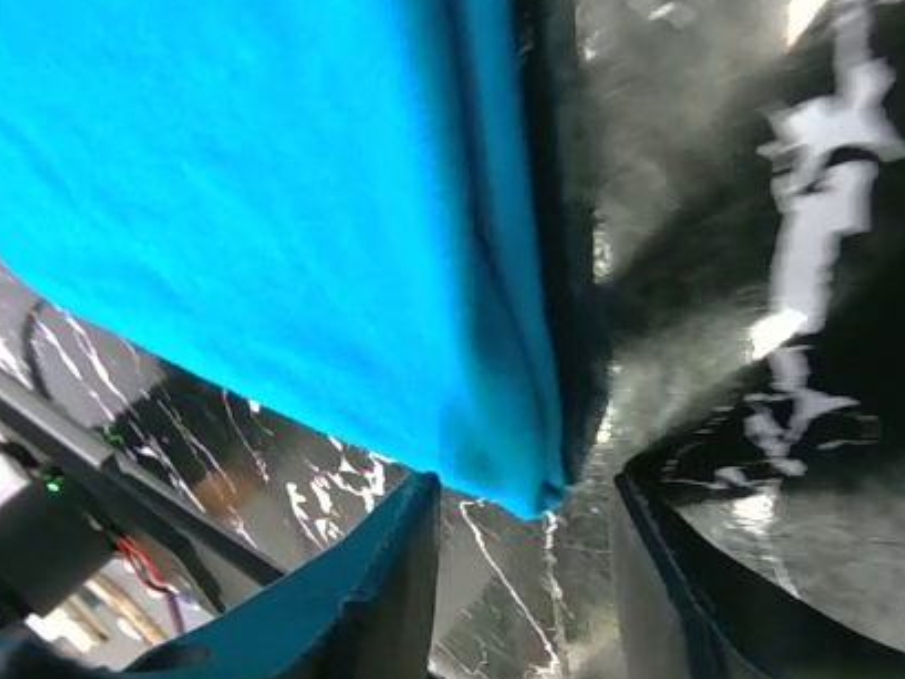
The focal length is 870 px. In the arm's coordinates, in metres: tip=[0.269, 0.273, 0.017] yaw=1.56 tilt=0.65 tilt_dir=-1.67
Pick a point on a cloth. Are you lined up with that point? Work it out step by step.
Cloth: at (202, 80)
Spot straight below the gripper: (528, 489)
Error right in the picture ≈ -0.065 m
Error up in the picture ≈ 0.056 m
Picture right, in the arm's axes = (cos(yaw), sin(yaw)) = (cos(1.56), sin(1.56)) = (0.011, 1.000)
Picture up, in the arm's axes = (-sin(yaw), cos(yaw)) = (-1.000, 0.011)
Move = error right × picture right + error up × picture up = -0.065 × (0.011, 1.000) + 0.056 × (-1.000, 0.011) = (-0.057, -0.064) m
New position = tip + move = (0.269, 0.273) + (-0.057, -0.064) = (0.212, 0.209) m
Distance to move = √((-0.057)² + (-0.064)²) = 0.086 m
Lined up (within 0.02 m)? 0.086 ≥ 0.02, so no
